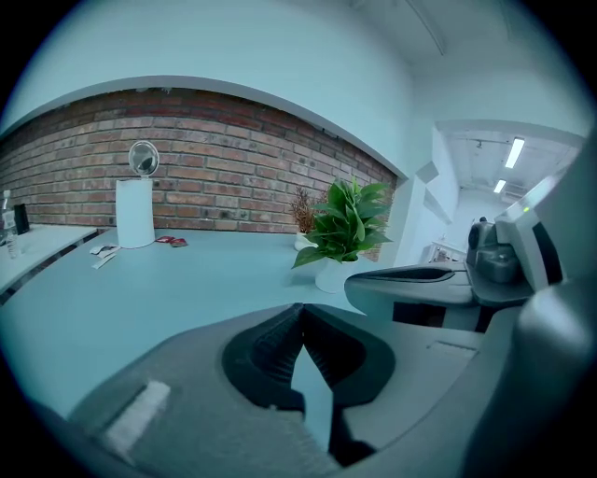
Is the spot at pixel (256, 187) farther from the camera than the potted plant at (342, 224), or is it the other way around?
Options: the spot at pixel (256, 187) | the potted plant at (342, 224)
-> the spot at pixel (256, 187)
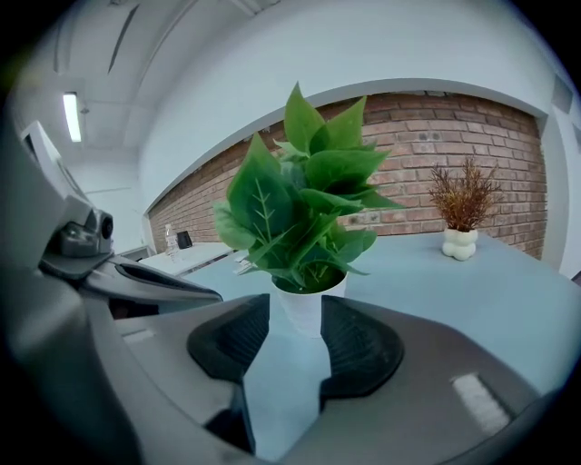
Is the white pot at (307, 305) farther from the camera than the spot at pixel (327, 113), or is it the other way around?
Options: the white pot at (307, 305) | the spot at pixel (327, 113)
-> the spot at pixel (327, 113)
